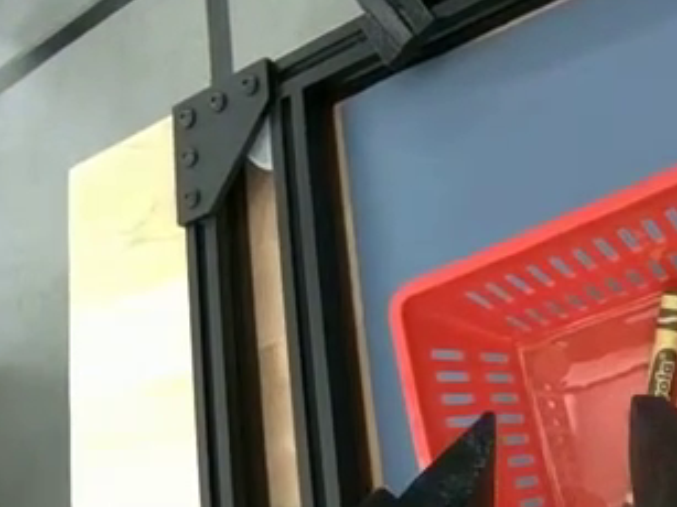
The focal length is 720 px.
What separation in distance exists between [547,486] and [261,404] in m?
0.139

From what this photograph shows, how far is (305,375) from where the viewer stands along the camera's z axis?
0.292 metres

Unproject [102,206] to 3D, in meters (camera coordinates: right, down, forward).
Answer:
(-0.127, -0.025, 0.431)

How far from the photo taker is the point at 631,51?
0.799 feet

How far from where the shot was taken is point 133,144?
0.422 metres

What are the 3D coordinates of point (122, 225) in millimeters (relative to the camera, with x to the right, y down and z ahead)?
(-113, -14, 415)

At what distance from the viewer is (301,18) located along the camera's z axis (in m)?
1.637

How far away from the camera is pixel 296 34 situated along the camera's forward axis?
163.0cm

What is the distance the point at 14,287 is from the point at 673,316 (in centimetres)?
224.7

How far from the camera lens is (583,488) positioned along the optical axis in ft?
0.728

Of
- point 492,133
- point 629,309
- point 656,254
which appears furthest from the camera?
point 492,133

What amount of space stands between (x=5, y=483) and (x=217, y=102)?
2022 mm

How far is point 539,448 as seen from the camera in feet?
0.762

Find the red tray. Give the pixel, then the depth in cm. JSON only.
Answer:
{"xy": [581, 415], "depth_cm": 22.8}

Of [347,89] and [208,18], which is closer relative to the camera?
[347,89]

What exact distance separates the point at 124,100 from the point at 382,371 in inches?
74.08

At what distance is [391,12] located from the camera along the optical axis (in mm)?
283

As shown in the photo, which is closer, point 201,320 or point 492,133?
point 492,133
